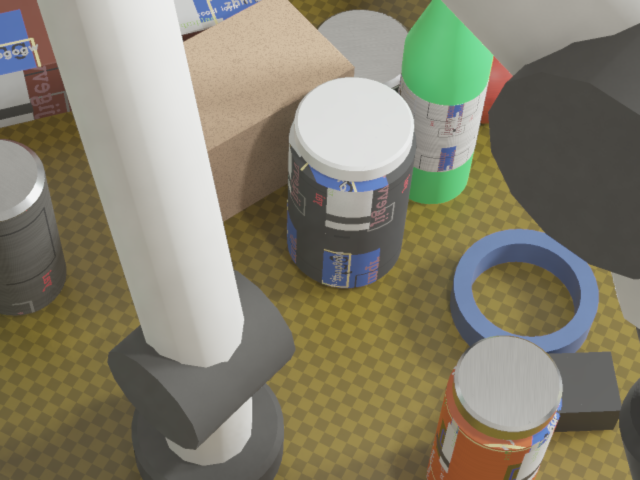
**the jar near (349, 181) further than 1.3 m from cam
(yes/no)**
no

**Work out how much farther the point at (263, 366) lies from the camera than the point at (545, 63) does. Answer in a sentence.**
Depth difference is 0.39 m.

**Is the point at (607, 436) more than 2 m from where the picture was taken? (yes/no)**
no

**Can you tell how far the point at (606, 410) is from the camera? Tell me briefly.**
0.89 m from the camera.

